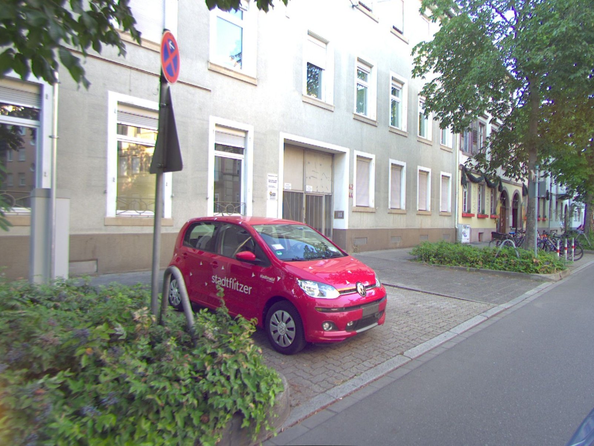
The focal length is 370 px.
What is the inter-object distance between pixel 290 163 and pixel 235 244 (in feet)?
24.4

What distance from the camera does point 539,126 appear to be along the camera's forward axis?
36.7 ft

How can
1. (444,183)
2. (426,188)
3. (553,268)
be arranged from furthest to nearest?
(444,183)
(426,188)
(553,268)

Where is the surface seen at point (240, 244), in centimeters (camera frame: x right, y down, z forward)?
(-85, 31, 560)

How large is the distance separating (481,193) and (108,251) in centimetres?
2248

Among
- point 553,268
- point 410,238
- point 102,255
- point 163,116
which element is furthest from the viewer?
point 410,238

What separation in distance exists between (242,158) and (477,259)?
7.63 m

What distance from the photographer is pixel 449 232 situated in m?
19.8

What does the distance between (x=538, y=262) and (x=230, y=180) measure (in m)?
9.64

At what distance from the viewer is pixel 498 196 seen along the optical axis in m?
25.5

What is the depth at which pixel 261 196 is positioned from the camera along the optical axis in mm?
11041

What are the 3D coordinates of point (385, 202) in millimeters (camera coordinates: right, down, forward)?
(3758, -844, 15528)

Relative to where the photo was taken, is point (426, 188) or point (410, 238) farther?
point (426, 188)

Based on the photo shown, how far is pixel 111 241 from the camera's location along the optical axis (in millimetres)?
8182

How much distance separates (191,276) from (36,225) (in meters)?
2.08

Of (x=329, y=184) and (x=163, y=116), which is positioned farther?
(x=329, y=184)

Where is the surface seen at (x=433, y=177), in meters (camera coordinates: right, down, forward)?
(7.00, -2.22, 18.49)

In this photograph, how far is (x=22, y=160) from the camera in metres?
7.37

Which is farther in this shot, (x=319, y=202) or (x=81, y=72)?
(x=319, y=202)

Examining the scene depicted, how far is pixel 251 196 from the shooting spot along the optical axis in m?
10.8

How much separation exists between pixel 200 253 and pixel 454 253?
347 inches

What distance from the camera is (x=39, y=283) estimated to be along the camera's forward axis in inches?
201

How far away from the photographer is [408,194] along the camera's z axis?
1683cm
